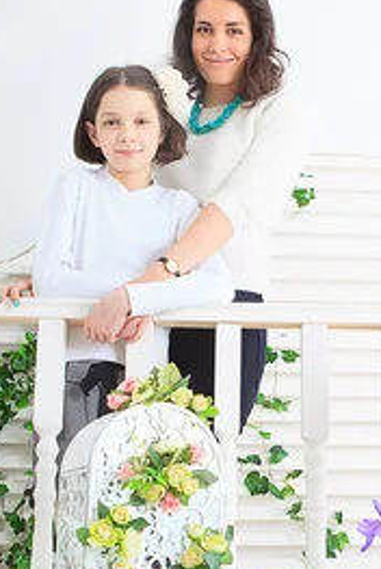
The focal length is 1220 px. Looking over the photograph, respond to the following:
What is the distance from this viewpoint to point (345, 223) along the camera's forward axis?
4337 mm

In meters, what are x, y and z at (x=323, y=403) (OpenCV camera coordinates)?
(0.22, 0.20, 2.02)

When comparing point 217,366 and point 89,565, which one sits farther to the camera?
point 217,366

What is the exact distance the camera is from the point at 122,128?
2.14m

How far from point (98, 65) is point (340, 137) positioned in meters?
0.99

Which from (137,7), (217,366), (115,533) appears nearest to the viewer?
(115,533)

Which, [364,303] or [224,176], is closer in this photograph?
[224,176]

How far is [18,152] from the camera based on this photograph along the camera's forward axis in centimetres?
398

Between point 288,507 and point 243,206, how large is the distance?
2008mm

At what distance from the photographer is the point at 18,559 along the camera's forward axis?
3559 millimetres

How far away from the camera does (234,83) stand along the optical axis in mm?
2318

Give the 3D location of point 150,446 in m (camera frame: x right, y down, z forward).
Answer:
(-0.06, 0.23, 1.72)

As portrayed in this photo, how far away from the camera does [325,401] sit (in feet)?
6.60

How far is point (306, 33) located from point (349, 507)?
61.9 inches

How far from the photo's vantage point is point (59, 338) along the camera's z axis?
203cm

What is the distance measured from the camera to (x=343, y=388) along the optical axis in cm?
416

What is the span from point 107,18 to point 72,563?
231cm

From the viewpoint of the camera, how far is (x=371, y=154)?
438 centimetres

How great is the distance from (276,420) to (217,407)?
2.18 metres

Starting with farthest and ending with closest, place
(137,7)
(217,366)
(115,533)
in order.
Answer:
(137,7)
(217,366)
(115,533)

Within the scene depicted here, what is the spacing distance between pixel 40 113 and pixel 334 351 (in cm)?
128

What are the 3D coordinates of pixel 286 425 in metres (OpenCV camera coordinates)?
(0.33, 0.48, 4.11)
